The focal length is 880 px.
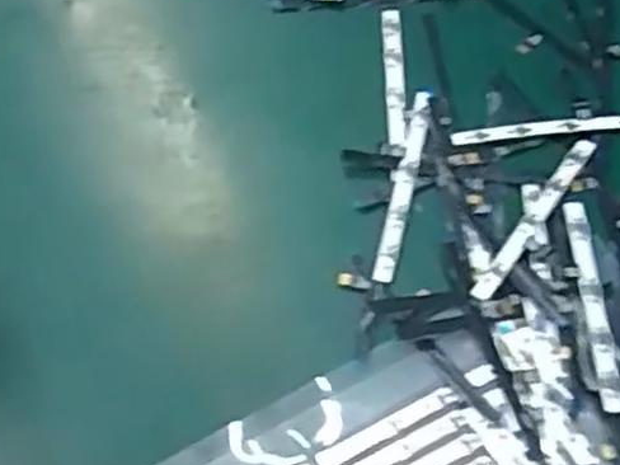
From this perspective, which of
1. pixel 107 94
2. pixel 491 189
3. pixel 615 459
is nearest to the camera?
pixel 615 459

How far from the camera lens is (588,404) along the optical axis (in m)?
0.212

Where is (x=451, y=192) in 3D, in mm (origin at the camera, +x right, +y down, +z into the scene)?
(39, -11, 244)

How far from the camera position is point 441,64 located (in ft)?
0.854

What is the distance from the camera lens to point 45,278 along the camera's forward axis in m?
0.241

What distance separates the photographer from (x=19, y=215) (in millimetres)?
252

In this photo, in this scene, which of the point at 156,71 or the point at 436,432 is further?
the point at 156,71

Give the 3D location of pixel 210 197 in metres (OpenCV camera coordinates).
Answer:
(-0.028, -0.010, 0.248)

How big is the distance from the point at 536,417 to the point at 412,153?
8.1 centimetres

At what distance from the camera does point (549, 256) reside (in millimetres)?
229

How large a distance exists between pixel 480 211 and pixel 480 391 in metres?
0.051

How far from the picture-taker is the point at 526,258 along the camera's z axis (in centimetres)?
22.9

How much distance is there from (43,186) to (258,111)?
2.53 inches

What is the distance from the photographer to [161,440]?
0.721ft

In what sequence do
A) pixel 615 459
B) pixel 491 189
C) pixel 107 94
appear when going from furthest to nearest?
1. pixel 107 94
2. pixel 491 189
3. pixel 615 459

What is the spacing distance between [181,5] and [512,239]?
0.419ft

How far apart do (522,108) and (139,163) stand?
0.110 meters

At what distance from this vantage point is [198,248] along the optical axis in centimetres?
24.2

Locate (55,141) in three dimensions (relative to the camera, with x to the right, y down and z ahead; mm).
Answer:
(-74, -26, 264)

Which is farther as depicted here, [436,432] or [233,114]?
[233,114]

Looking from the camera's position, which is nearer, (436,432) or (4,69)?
(436,432)

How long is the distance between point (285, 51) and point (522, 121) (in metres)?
0.074

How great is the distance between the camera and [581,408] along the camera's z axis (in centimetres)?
21.2
